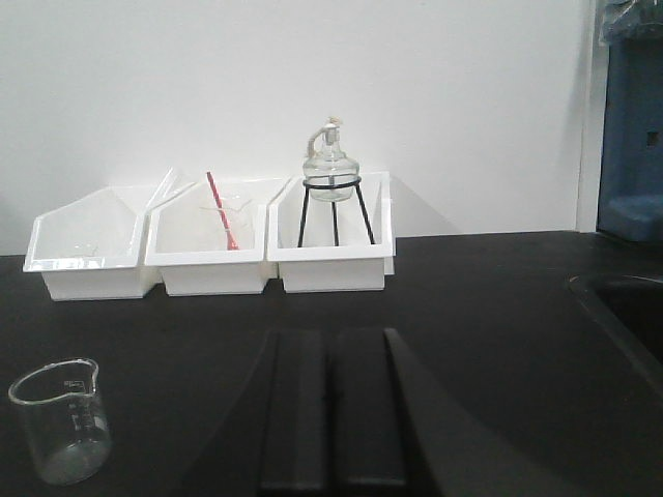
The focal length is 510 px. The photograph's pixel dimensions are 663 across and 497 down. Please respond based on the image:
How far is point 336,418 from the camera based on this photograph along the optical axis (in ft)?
0.275

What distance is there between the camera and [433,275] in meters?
0.661

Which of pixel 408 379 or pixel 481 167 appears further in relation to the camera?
pixel 481 167

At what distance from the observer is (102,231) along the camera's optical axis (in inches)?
31.16

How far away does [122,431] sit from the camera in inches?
16.30

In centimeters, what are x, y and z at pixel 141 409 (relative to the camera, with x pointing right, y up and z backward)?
(-16.1, -15.4, -44.1)

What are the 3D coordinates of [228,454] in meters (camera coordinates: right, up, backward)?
(-0.015, -0.032, -0.074)

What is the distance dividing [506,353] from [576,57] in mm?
472

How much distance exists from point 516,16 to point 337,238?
1.320 ft

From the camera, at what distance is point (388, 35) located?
2.423 ft

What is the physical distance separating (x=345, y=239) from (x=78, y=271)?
37.3 centimetres

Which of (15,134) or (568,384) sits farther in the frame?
(15,134)

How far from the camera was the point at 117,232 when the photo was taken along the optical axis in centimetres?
82.1

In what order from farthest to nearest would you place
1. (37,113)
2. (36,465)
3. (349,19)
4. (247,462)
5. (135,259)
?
(37,113), (349,19), (135,259), (36,465), (247,462)

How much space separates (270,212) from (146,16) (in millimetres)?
378

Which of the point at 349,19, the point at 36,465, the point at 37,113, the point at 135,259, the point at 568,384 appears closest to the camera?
the point at 36,465

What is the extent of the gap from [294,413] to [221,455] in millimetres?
14

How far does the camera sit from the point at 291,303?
614 mm

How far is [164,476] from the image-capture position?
362mm

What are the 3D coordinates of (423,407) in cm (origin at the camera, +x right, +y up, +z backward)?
(1.5, -2.9, -8.3)

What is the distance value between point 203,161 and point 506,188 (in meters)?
0.477

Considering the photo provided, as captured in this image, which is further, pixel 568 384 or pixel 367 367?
pixel 568 384

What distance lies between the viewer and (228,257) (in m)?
0.621
